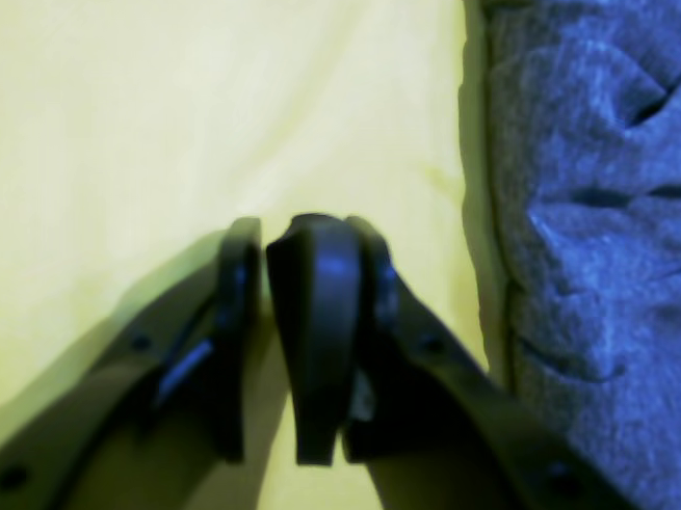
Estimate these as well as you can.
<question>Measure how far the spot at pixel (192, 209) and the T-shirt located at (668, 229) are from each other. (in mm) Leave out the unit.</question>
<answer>159</answer>
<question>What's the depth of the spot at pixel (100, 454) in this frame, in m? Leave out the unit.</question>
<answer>0.064</answer>
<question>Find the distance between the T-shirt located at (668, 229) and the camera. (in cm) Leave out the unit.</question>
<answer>19.5</answer>
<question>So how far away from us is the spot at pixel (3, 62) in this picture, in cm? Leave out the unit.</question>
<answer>10.0</answer>
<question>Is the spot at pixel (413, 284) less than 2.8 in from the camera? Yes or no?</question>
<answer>no</answer>
